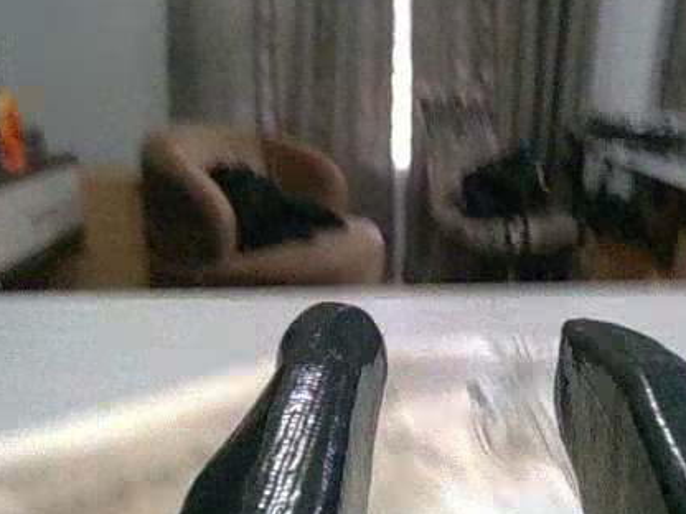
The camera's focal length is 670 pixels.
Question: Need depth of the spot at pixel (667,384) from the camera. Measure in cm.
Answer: 7.1 centimeters

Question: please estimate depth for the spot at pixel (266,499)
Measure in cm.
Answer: 6.2 centimeters

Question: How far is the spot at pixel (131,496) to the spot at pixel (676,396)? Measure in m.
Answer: 0.250 meters

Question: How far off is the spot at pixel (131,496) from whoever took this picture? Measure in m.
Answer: 0.274 meters

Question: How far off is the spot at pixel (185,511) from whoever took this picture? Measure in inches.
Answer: 2.6 inches

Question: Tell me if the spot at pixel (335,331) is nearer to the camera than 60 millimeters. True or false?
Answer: false

